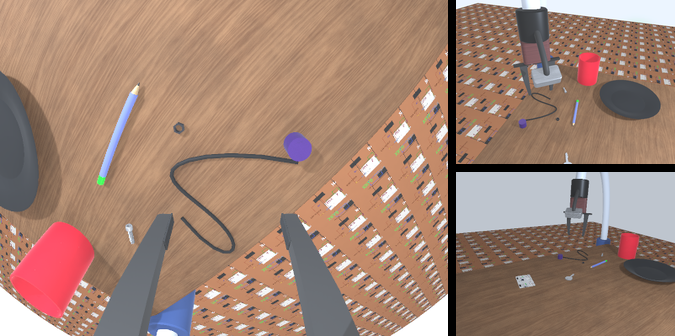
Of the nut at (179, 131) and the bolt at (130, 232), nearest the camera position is the nut.
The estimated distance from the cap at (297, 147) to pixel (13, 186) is 15 in.
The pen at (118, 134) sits 8 in from the camera.
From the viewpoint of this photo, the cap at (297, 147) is 8 in away.
